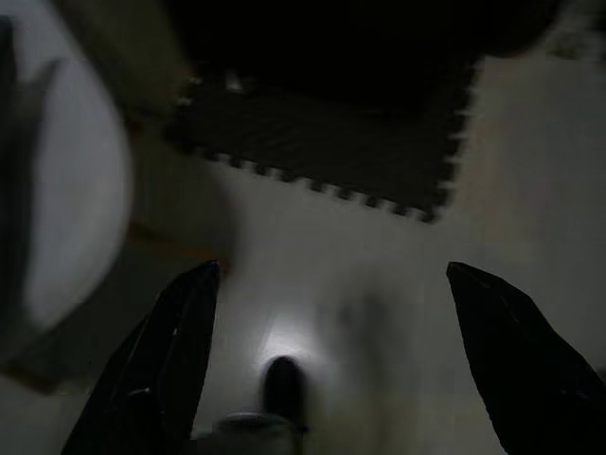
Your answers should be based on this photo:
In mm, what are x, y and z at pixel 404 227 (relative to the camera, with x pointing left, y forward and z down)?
(-206, 779, 8)

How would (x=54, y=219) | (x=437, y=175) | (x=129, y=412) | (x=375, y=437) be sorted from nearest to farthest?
(x=129, y=412)
(x=54, y=219)
(x=375, y=437)
(x=437, y=175)

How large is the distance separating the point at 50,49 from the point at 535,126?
885 mm

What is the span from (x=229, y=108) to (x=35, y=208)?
0.593 meters

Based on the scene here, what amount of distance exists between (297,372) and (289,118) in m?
0.534

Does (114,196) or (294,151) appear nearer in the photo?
(114,196)

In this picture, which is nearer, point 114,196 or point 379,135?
point 114,196

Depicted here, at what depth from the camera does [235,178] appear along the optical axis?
2.778 ft

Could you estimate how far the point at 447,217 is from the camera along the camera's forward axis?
0.784 meters

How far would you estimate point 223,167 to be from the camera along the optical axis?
0.861 metres

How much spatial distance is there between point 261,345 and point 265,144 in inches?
16.70

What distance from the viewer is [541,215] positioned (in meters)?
0.791

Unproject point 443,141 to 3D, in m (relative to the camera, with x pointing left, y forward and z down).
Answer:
(-0.297, 0.812, -0.172)

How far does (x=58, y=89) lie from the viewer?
1.244 feet

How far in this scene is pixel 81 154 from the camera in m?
0.368

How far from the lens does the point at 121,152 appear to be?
370mm

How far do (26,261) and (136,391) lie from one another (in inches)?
13.93

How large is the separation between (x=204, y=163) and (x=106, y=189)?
0.516 metres

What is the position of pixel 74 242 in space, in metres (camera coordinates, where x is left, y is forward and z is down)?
(0.213, 0.355, 0.018)

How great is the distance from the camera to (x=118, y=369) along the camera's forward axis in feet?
0.229

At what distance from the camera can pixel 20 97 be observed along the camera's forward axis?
357 mm

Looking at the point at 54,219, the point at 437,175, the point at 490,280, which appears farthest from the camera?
the point at 437,175

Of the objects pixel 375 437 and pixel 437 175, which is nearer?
pixel 375 437
